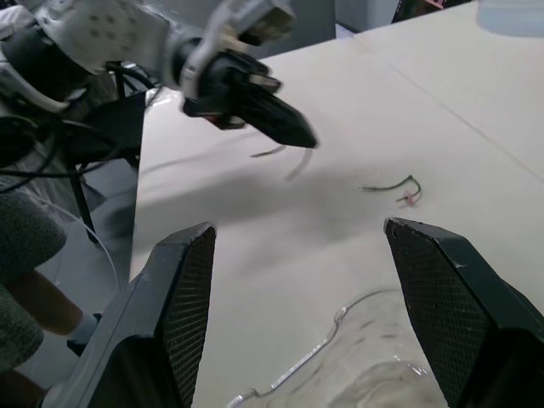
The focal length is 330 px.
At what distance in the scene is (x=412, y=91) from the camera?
1.492 ft

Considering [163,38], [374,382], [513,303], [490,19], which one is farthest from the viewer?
[490,19]

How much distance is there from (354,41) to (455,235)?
63.5cm

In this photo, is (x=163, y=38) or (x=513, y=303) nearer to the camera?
(x=513, y=303)

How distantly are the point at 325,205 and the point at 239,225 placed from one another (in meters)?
0.088

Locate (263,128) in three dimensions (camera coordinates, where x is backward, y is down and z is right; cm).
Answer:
(-26.9, -6.1, -0.6)

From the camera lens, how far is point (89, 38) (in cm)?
26.2

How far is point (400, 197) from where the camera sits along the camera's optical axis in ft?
1.054

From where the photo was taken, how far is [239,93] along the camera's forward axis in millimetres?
260

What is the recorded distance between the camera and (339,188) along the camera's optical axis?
34.6cm

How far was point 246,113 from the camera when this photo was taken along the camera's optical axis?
26.7 centimetres

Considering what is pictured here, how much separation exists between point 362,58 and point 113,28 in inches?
16.51

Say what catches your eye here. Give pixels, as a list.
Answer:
- bare stem (302, 164)

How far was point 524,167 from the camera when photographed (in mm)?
319

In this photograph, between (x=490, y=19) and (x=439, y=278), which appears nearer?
(x=439, y=278)

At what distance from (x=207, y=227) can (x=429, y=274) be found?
0.059m

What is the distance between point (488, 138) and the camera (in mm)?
358

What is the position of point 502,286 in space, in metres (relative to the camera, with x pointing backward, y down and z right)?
(-0.063, 0.016, 0.044)
